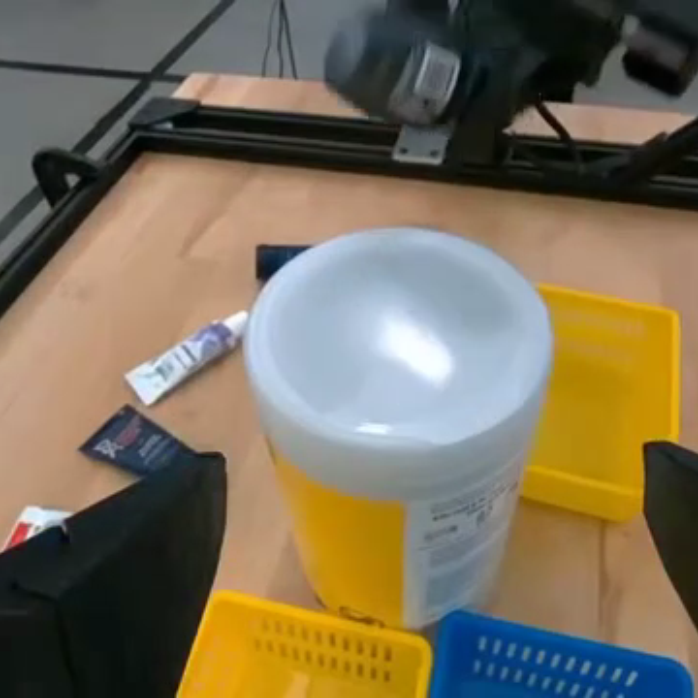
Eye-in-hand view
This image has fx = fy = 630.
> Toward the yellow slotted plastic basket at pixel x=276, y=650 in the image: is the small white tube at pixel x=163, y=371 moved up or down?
down
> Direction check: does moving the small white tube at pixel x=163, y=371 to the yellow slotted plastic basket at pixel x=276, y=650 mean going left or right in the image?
right
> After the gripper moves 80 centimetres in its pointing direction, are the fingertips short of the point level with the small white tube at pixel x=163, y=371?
no
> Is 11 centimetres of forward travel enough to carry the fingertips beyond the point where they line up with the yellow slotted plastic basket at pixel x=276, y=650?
no
